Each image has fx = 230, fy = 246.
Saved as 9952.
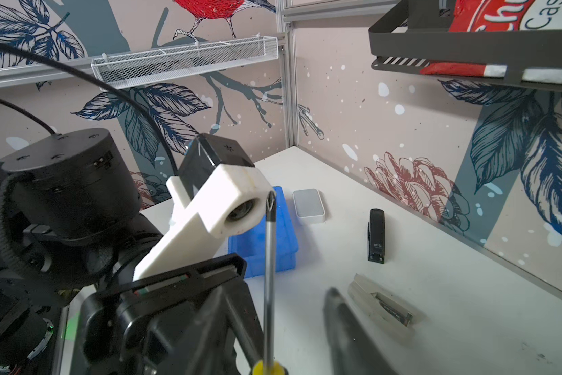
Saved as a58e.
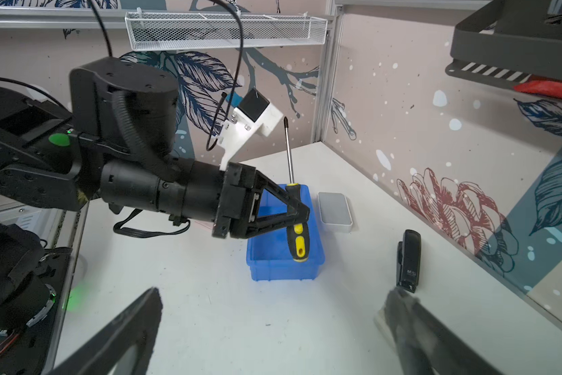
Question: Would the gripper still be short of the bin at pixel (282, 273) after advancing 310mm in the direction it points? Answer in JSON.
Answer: {"answer": false}

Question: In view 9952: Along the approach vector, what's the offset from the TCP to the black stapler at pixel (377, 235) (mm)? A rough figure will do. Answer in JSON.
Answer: {"answer_mm": 293}

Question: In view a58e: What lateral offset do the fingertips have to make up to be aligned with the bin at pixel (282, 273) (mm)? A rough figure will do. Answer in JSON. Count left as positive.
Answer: {"left_mm": -13}

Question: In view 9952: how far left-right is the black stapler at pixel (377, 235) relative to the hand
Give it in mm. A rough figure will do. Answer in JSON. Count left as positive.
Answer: {"left_mm": -204}

